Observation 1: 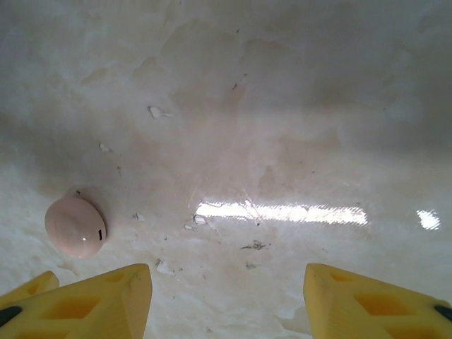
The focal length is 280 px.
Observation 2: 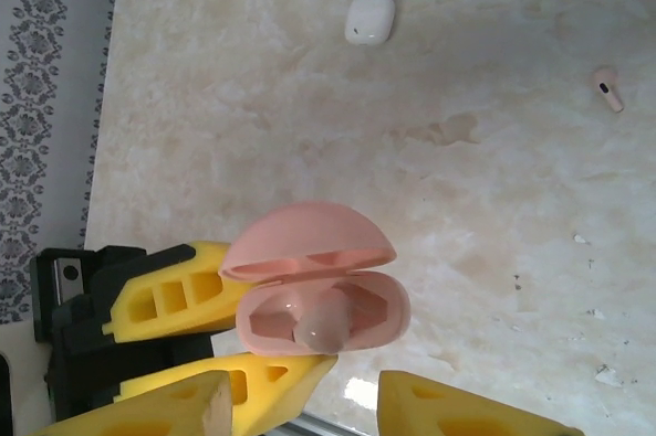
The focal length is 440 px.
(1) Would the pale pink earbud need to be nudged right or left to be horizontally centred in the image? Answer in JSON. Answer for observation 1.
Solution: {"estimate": "right"}
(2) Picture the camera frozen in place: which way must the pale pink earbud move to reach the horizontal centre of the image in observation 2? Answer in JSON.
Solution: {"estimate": "left"}
